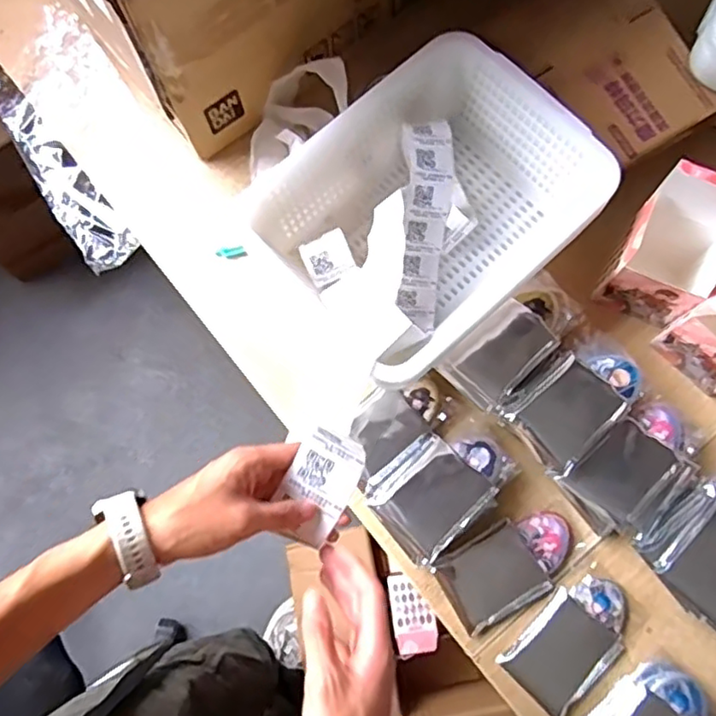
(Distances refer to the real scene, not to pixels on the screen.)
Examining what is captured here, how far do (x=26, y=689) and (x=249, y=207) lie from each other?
785 millimetres

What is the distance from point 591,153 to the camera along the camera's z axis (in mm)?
652

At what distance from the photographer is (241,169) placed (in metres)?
0.815

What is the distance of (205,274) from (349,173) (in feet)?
0.728

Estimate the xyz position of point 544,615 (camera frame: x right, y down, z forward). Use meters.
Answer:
(0.205, 0.284, 0.683)

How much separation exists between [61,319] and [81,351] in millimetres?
100

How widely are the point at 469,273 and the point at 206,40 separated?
38.0cm

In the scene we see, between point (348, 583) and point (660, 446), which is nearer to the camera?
point (348, 583)

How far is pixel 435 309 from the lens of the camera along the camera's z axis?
709mm

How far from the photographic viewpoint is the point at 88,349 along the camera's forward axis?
1.554m

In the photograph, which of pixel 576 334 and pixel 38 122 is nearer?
pixel 576 334

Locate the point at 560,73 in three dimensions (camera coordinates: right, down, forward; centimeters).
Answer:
(22.9, -32.0, 69.9)

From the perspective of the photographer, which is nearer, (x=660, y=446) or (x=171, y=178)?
(x=660, y=446)

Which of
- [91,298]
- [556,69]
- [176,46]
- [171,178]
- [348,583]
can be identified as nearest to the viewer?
[348,583]

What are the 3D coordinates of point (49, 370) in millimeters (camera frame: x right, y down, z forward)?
(-770, 31, 1551)

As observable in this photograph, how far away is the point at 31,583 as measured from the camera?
1.229 ft

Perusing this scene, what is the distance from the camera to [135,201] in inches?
31.90

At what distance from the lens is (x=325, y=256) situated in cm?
68.1

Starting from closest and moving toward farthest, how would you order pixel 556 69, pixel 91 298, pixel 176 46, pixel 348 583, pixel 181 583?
pixel 348 583 → pixel 176 46 → pixel 556 69 → pixel 181 583 → pixel 91 298

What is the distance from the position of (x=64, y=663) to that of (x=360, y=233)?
789 millimetres

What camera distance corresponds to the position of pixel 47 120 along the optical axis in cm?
83.0

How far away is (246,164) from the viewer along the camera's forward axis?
2.681 ft

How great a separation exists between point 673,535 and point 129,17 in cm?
74.1
